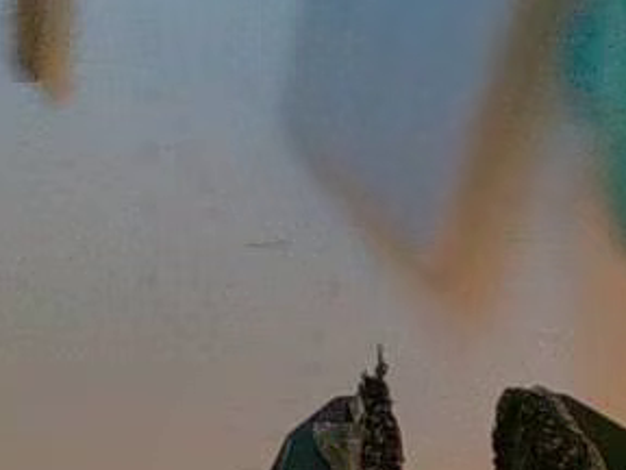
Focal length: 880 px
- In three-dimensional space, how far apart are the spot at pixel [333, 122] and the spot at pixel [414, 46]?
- About 24 mm
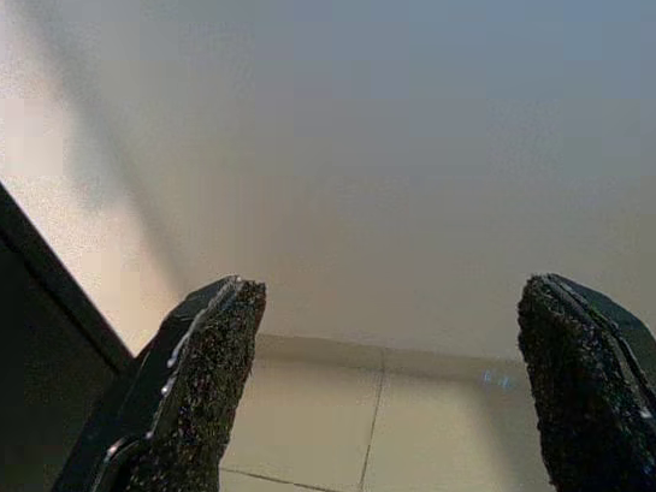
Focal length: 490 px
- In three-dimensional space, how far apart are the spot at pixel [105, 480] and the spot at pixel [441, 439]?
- About 876 mm
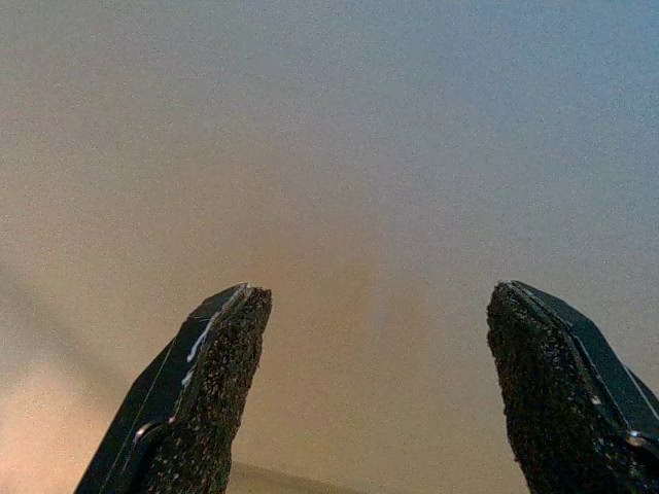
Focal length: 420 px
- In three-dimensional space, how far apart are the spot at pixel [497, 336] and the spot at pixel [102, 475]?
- About 86 mm
